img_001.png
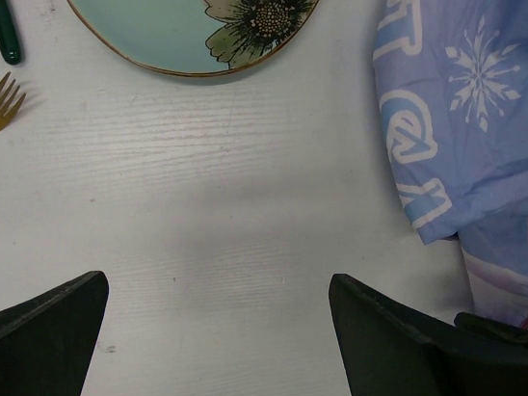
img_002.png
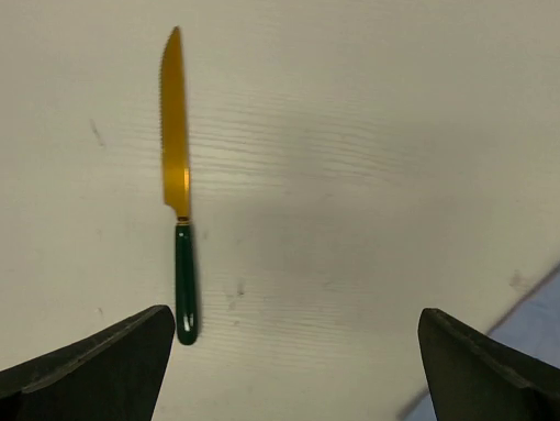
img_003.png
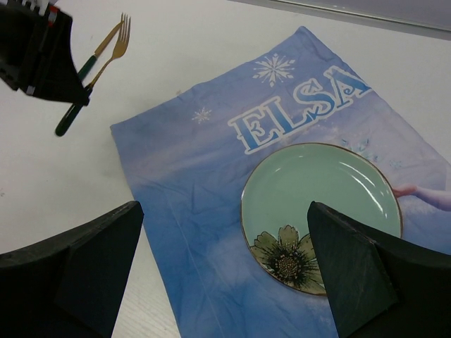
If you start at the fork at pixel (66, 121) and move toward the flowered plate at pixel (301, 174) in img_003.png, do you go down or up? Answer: down
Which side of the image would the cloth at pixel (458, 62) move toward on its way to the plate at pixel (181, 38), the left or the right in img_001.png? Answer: left
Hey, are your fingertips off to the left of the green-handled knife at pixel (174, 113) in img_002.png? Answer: no
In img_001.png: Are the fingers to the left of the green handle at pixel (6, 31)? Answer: no
